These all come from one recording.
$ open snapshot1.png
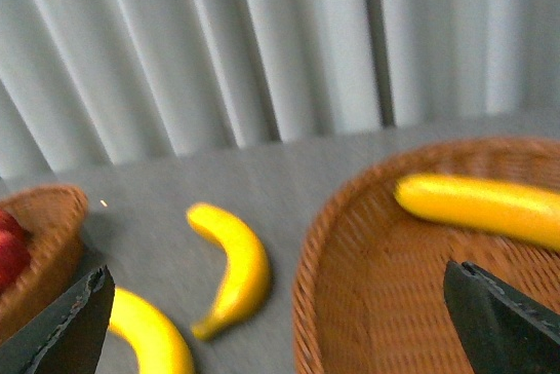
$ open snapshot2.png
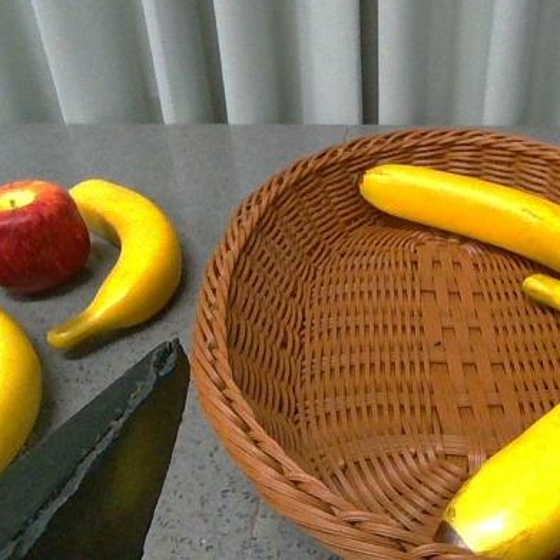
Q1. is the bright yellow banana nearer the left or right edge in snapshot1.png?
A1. Right.

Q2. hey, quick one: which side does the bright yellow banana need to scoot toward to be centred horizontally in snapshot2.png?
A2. Right.

